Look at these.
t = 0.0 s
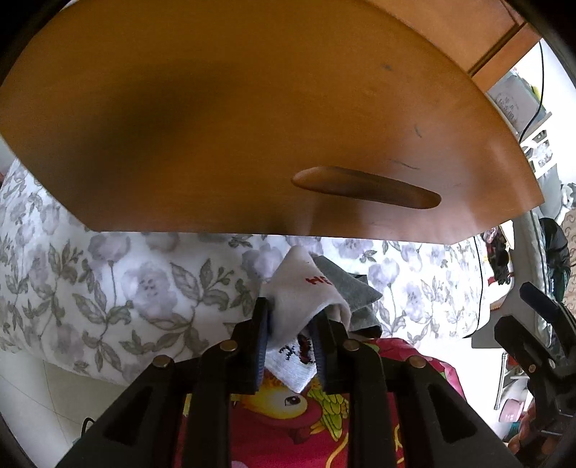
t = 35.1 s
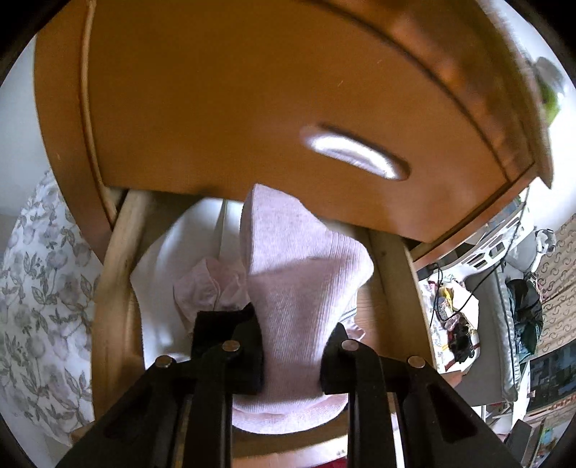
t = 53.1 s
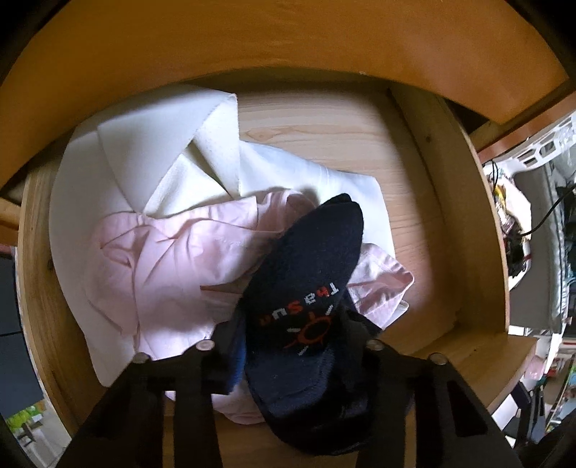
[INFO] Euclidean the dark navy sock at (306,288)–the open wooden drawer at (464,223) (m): 0.17
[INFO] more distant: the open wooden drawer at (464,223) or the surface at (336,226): open wooden drawer at (464,223)
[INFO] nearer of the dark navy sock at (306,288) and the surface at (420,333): dark navy sock at (306,288)
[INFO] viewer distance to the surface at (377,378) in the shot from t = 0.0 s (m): 0.06
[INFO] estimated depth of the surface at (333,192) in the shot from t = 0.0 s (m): 0.11
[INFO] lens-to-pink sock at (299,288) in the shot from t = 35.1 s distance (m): 0.09
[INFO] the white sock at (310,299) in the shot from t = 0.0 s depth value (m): 0.11
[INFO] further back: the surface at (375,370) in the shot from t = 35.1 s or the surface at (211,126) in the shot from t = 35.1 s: surface at (211,126) in the shot from t = 35.1 s
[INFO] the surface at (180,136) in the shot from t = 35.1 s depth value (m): 0.13
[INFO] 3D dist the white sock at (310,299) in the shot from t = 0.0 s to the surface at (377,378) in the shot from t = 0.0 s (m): 0.06
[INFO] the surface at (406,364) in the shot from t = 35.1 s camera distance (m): 0.07
